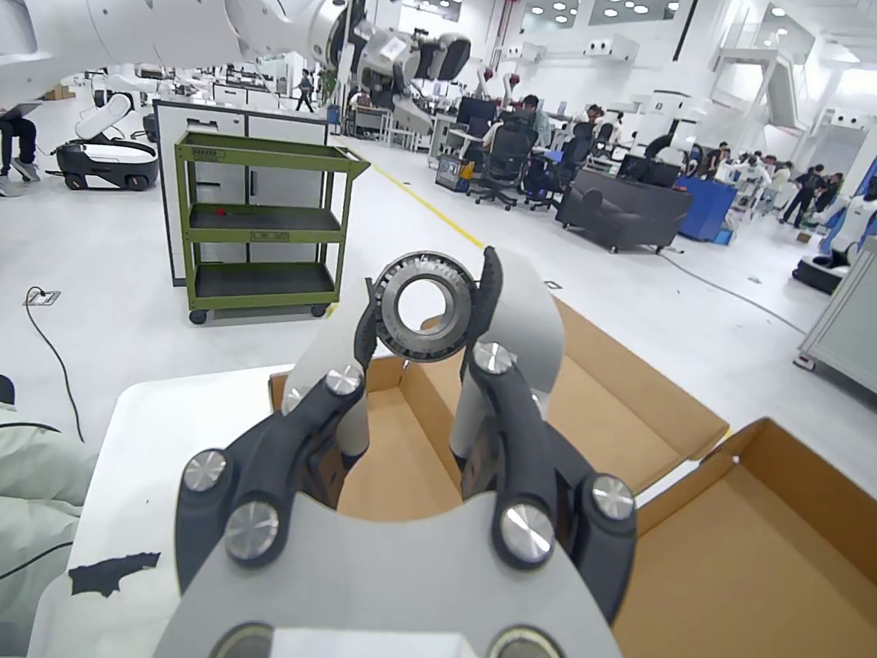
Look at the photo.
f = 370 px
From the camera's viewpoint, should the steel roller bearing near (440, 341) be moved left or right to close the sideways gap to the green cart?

left

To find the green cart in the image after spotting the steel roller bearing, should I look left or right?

left

